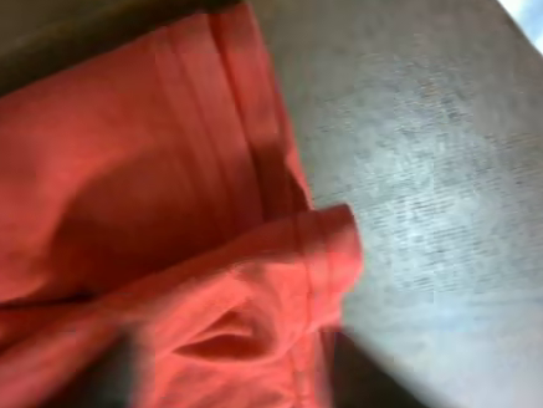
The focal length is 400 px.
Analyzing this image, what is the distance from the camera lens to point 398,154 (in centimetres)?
13.5

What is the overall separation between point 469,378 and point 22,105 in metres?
0.24

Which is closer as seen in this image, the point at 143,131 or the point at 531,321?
the point at 143,131

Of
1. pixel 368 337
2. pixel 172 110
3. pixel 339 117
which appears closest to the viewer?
pixel 172 110

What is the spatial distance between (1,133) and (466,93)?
131 millimetres

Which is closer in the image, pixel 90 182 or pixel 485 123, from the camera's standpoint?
pixel 90 182

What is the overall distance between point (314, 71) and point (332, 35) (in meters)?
0.01

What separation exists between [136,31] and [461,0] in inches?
3.37

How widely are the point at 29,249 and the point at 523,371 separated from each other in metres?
0.25

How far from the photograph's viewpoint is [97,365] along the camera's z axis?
0.07 m

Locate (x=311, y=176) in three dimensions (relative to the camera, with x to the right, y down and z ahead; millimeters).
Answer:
(13, -9, 134)

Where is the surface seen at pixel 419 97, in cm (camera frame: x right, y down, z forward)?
(4.4, -3.2, 12.4)

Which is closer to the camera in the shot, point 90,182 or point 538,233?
point 90,182

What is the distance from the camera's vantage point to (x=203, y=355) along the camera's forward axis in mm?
130

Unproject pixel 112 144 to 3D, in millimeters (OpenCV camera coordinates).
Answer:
(-43, -16, 105)

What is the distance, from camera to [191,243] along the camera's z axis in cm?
12.4

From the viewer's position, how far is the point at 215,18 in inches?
3.78

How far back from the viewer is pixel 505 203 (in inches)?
6.13

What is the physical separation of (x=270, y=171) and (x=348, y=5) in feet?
0.15

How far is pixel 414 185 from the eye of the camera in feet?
0.47

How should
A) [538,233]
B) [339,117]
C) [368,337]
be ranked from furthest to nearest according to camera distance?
[368,337] > [538,233] > [339,117]

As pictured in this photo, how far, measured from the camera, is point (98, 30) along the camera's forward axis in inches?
3.81

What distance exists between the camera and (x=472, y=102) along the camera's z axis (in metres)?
0.13
